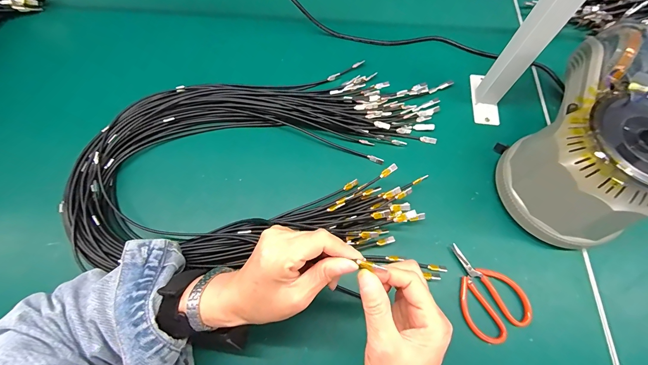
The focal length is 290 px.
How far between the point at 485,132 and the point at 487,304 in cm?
25.5

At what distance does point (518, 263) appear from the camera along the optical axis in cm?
38.3

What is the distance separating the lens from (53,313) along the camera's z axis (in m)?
0.272

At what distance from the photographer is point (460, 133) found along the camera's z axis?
1.506 ft

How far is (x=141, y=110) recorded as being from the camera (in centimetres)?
44.2

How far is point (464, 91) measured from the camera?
0.491m

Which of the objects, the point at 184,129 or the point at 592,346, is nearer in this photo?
the point at 592,346

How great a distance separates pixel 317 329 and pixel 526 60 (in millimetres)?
442

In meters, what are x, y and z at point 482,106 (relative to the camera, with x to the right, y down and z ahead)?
(0.258, -0.124, 0.478)

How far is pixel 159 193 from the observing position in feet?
1.419

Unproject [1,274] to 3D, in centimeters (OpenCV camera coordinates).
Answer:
(-56.0, 15.9, 51.2)

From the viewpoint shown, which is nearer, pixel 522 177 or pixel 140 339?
pixel 140 339

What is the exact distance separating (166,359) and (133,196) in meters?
0.255

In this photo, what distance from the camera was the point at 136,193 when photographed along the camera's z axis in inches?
16.90

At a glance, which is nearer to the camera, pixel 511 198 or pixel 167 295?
pixel 167 295

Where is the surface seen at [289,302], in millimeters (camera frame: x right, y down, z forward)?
(-26, 92, 226)

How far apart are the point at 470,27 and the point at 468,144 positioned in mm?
269

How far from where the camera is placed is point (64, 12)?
2.033 ft

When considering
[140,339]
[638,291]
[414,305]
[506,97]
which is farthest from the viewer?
[506,97]

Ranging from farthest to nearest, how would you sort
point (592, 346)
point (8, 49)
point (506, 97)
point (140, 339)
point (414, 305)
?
1. point (8, 49)
2. point (506, 97)
3. point (592, 346)
4. point (140, 339)
5. point (414, 305)

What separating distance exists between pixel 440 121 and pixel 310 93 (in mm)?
212

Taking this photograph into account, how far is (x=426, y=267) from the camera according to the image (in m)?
0.376

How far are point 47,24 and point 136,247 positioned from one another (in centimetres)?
62.0
